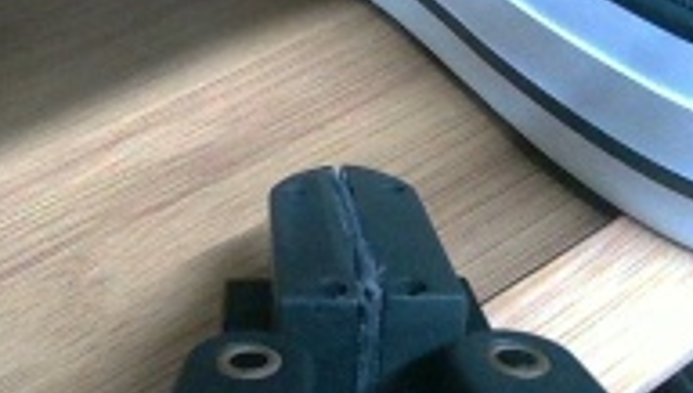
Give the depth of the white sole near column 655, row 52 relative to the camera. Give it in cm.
9.9 cm.
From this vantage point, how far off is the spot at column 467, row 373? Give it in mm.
I'd estimate 70 mm.
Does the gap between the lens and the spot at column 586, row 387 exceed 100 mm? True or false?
False
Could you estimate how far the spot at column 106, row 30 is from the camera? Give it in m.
Its depth is about 0.146 m.
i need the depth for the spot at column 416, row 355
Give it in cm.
About 7.7 cm.
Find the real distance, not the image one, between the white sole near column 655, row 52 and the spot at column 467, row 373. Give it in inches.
Approximately 2.0 in.
